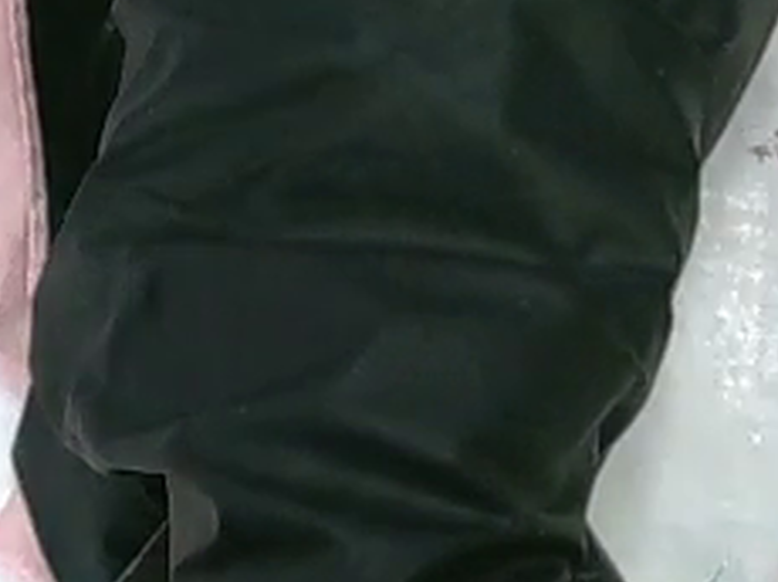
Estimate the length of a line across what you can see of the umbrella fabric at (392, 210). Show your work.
Physical size ≈ 5.0 cm
Endpoints: (102, 127), (671, 290)
Size in the image = √((671 − 102)² + (290 − 127)²) = 592 px
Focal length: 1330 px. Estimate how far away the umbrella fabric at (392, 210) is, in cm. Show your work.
Distance from the camera = focal length × physical size / size in the image = 1330 × 5.0 / 592 = 11.2 cm
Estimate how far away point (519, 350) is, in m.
0.104
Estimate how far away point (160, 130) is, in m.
0.109
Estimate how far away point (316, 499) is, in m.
0.100
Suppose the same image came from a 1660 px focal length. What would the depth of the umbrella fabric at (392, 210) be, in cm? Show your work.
Distance from the camera = focal length × physical size / size in the image = 1660 × 5.0 / 592 = 14.0 cm
